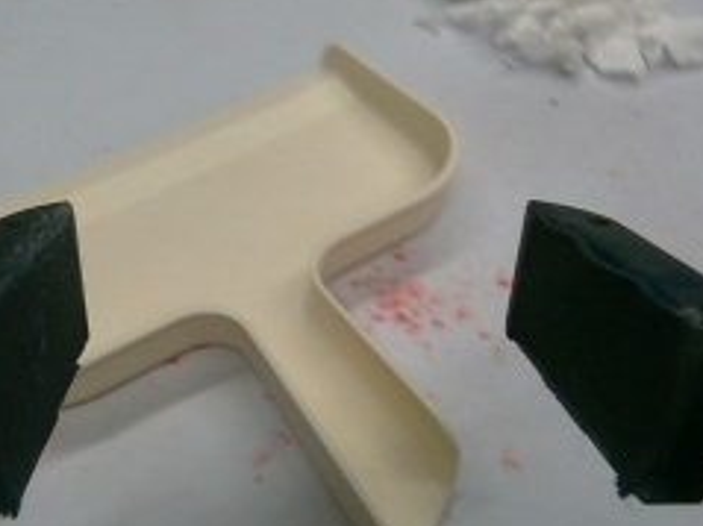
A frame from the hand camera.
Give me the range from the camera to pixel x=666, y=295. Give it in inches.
Around 3.2 in.

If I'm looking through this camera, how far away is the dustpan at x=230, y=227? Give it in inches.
Somewhere near 8.4 in.

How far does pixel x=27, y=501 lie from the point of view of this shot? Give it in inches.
It's about 6.1 in away.

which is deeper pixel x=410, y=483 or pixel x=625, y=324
I think pixel x=410, y=483.

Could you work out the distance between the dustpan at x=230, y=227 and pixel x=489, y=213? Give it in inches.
Approximately 3.4 in.

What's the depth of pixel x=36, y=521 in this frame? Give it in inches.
Roughly 5.9 in from the viewpoint.

